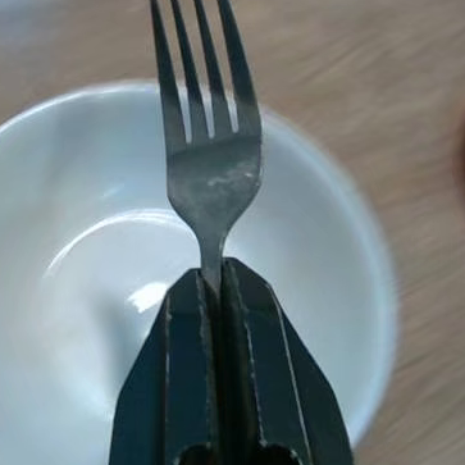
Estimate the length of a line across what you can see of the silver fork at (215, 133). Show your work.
Actual size: about 2.3 cm
Endpoints: (165, 138), (261, 129)
Size in pixels = sqrt((261 - 165)^2 + (138 - 129)^2) = 96 px
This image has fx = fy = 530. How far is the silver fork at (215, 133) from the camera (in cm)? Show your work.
Distance = focal length * actual size / size in pixels = 530 * 2.3 / 96 = 12.7 cm
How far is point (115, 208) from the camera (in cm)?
19.6
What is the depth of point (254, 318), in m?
0.080
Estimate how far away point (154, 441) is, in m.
0.067
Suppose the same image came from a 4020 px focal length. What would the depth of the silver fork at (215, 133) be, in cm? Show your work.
Distance = focal length * actual size / size in pixels = 4020 * 2.3 / 96 = 96.3 cm
